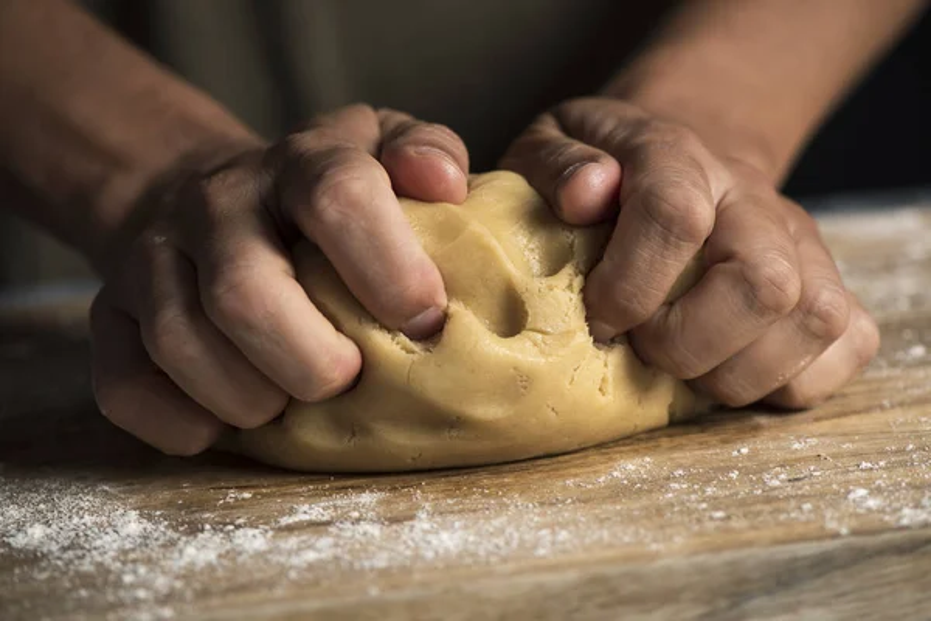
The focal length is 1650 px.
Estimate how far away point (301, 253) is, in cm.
57.2
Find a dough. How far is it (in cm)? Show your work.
Pixel: (478, 353)
Edge pixels: (239, 437), (584, 315)
Size in pixels = sqrt((584 - 239)**2 + (437 - 315)**2) = 366 px
Real size ~ 12.5 cm
Distance from the camera = focal length * real size / size in pixels = 1650 * 12.5 / 366 = 56.4 cm
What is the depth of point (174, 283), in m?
0.569
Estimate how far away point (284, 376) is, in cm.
54.9
